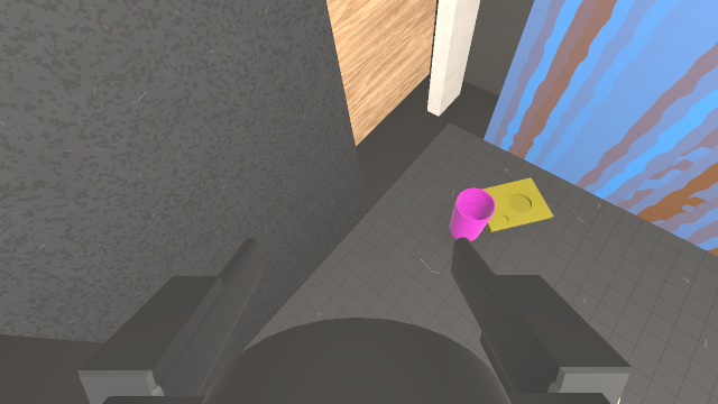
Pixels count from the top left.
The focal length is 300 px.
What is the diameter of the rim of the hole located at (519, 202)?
3.3 cm
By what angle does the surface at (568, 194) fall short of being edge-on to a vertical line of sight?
90 deg
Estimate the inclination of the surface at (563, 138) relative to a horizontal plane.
90 deg
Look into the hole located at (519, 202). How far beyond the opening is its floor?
0.5 cm
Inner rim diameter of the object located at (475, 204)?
4.5 cm
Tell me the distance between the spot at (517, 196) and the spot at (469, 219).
14.0 cm
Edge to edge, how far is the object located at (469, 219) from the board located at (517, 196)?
1.0 cm
